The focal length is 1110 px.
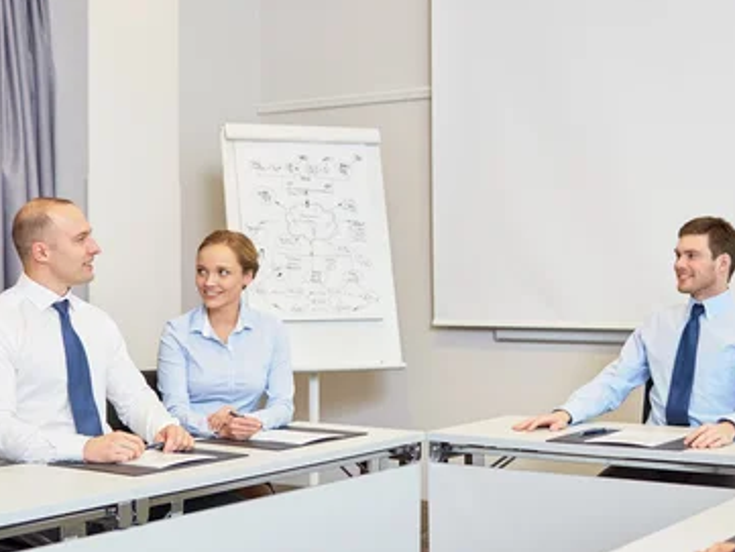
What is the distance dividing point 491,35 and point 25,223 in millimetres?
2514

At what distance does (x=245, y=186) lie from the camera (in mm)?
4989

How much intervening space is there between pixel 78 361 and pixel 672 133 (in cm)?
251

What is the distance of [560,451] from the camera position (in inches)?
116

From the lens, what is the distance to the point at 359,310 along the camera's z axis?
498cm

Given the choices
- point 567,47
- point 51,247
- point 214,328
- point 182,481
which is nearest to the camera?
point 182,481

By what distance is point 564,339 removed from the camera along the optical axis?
4.72m

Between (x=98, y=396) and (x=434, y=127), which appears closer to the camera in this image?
(x=98, y=396)

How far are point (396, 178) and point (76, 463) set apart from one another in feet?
9.44

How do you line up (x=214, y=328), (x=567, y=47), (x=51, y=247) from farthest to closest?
(x=567, y=47) > (x=214, y=328) > (x=51, y=247)

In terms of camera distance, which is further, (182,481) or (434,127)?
(434,127)

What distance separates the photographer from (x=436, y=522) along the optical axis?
3.21m

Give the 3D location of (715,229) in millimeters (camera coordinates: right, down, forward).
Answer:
(1113, -151, 3463)

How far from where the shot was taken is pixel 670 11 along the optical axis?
439cm

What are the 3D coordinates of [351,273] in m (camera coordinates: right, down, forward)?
(-0.07, -0.01, 5.00)

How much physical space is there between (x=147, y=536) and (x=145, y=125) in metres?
3.12

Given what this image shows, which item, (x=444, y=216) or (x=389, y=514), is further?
(x=444, y=216)

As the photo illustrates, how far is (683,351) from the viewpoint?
3512mm

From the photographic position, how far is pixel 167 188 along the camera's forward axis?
5.32 m

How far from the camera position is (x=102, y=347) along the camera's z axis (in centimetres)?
330

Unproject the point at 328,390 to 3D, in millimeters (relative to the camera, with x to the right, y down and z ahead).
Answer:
(-191, 568, 5527)

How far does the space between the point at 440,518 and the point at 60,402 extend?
111cm

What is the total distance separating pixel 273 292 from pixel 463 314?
860 millimetres
